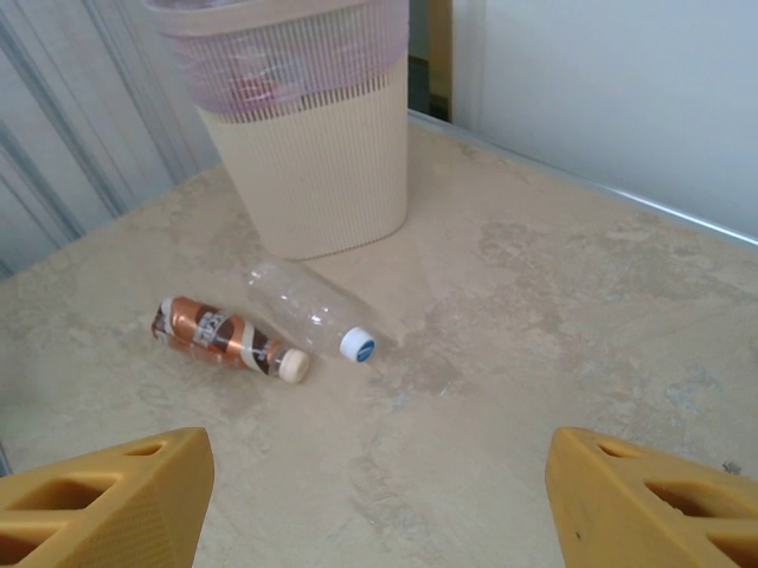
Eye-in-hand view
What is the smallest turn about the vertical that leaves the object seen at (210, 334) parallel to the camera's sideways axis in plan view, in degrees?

21

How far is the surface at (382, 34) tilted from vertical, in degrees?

5

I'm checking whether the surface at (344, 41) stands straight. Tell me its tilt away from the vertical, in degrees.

5

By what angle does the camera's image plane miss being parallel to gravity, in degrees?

47

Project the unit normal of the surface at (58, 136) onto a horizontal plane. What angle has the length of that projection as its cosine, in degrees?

1

